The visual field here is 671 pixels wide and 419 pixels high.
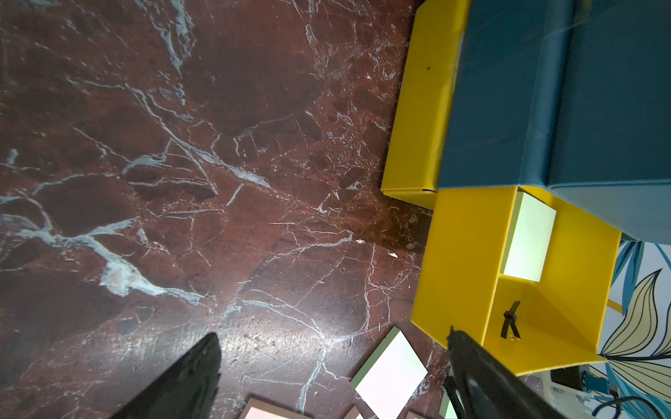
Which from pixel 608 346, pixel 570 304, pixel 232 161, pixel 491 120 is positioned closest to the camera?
pixel 491 120

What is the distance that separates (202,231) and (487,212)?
21.2cm

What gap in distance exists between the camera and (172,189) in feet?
0.595

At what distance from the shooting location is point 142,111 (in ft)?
0.562

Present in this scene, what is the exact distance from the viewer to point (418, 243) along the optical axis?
0.971ft

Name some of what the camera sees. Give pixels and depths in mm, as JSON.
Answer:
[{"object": "green sticky note", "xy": [528, 242], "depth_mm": 238}]

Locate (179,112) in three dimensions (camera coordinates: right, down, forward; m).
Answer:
(-0.120, -0.070, 0.182)

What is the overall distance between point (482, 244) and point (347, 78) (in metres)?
0.193

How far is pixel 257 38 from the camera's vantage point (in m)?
0.204

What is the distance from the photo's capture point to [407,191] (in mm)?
219

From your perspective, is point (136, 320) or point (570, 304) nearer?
point (136, 320)

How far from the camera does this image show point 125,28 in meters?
0.165

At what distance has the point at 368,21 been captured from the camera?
0.829 ft

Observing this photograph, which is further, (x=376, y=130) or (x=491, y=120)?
(x=376, y=130)

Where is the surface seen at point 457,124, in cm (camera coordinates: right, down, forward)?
(9.9, -6.4, 19.0)

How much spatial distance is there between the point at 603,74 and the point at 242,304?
0.900 feet

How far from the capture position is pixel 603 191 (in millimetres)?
117

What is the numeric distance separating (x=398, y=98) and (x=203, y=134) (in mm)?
205
